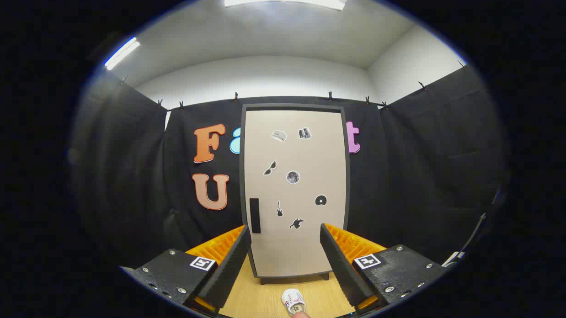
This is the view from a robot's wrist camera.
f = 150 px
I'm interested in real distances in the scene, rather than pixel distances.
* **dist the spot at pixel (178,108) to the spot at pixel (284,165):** 1183 millimetres
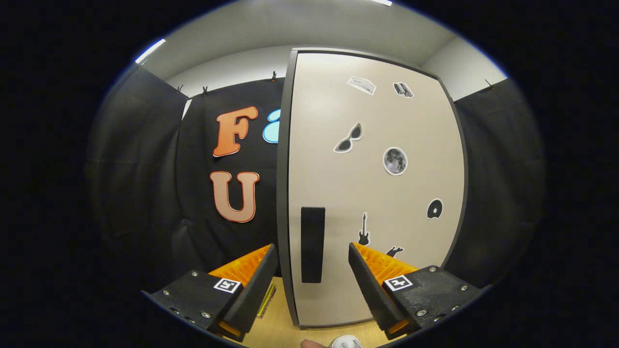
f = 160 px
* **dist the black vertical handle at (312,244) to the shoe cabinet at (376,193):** 117 millimetres
